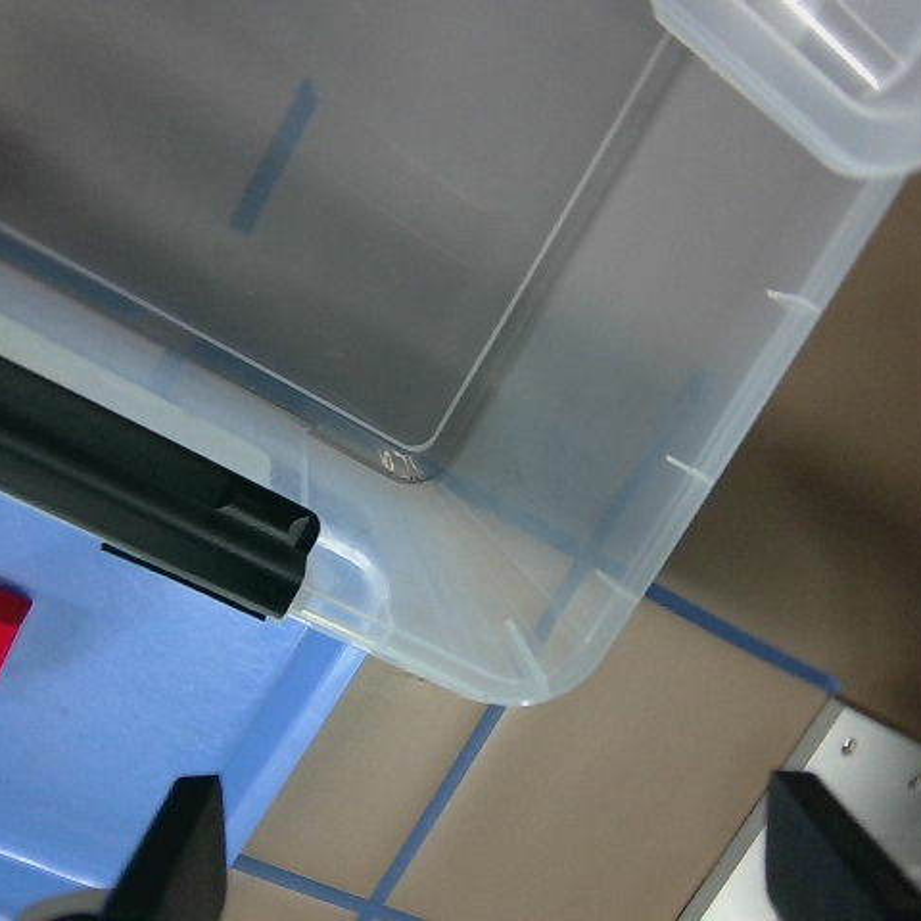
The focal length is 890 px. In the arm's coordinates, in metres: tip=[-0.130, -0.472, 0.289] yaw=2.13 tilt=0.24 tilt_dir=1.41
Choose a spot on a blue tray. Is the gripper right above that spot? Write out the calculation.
Blue tray: at (139, 682)
Going straight down, the gripper lands at: (349, 433)
Gap right in the picture ≈ -0.110 m
Gap up in the picture ≈ -0.122 m
Picture right, in the arm's axes = (cos(yaw), sin(yaw)) = (cos(2.13), sin(2.13)) = (-0.531, 0.848)
Picture up, in the arm's axes = (-sin(yaw), cos(yaw)) = (-0.848, -0.531)
Move = gap right × picture right + gap up × picture up = -0.110 × (-0.531, 0.848) + (-0.122) × (-0.848, -0.531) = (0.162, -0.028) m
New position = tip + move = (-0.130, -0.472) + (0.162, -0.028) = (0.032, -0.500) m
Length of the move = √(0.162² + (-0.028)²) = 0.164 m
Lined up (within 0.02 m)? 0.164 ≥ 0.02, so no
